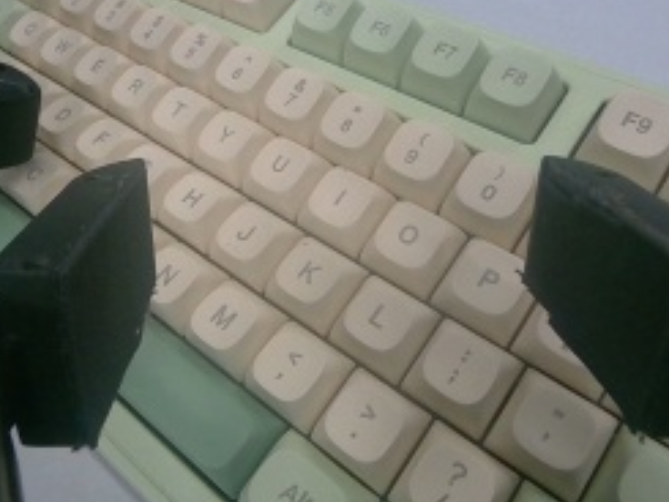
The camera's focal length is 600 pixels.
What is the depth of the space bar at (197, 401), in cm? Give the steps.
Real size ≈ 1.7 cm
Edges: (167, 440), (220, 374)
Apparent size = √((220 - 167)² + (440 - 374)²) = 85 px
Distance = focal length × real size / apparent size = 600 × 1.7 / 85 = 12.0 cm
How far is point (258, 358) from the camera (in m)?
0.123
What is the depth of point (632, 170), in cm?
12.4
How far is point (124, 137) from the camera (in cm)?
16.5
